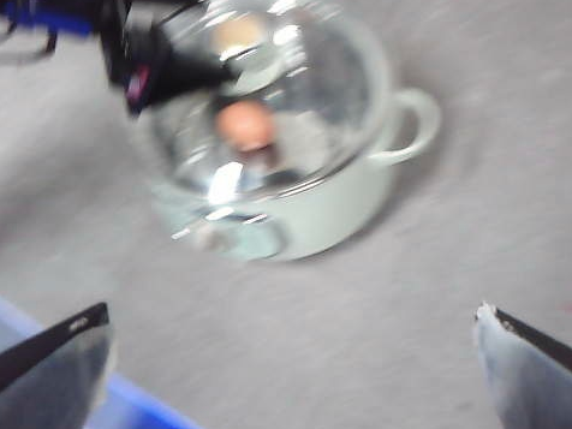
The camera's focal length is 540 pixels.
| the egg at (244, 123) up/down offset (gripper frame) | 35 millimetres down |
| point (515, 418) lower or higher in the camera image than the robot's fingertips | Lower |
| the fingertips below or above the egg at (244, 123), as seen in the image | Below |
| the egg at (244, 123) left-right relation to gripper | Left |
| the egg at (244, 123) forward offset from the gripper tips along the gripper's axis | 398 millimetres |
